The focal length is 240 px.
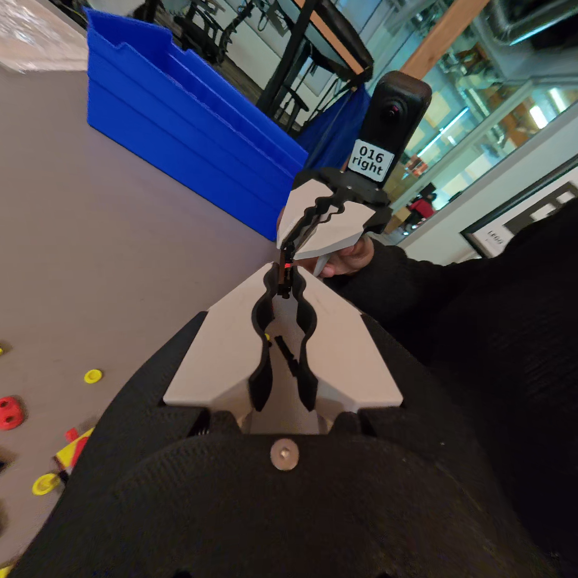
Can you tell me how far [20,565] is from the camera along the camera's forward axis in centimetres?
4.0

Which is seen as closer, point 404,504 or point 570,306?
point 404,504

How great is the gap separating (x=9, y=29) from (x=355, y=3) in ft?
23.695

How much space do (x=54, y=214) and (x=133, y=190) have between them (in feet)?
0.288

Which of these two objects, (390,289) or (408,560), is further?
(390,289)

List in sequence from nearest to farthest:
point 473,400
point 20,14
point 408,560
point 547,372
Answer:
point 408,560 → point 547,372 → point 473,400 → point 20,14

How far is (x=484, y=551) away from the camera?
39 millimetres

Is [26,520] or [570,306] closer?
[26,520]

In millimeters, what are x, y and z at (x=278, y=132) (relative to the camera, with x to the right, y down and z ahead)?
(-21, -293, 456)

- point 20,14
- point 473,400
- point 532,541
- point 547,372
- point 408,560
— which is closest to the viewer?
point 408,560

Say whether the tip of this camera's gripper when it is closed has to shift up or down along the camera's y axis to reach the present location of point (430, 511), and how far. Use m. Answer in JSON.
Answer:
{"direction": "down", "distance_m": 0.054}

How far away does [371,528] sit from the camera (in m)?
0.041

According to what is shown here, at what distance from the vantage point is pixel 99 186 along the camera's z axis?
24.1cm

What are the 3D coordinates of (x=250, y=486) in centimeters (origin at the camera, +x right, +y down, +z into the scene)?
(-0.7, 3.7, 4.6)

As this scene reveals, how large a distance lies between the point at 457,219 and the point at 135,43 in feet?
10.162

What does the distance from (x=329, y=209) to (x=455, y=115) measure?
20.646 ft

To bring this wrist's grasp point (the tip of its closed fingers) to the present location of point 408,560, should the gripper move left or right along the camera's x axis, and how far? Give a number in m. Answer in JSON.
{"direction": "right", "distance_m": 0.019}

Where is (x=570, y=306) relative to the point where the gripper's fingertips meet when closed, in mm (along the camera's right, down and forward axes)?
(227, 29, 42)

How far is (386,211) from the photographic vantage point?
215 mm

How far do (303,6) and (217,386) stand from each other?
166.7cm

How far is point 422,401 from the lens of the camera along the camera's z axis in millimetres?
64

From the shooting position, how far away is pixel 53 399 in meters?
0.133

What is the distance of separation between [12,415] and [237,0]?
7631mm

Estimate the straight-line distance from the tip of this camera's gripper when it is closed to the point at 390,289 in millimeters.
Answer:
235

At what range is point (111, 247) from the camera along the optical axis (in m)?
0.209

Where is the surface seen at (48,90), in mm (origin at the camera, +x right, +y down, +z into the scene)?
(-275, -227, 277)

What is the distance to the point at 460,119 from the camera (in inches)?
178.36
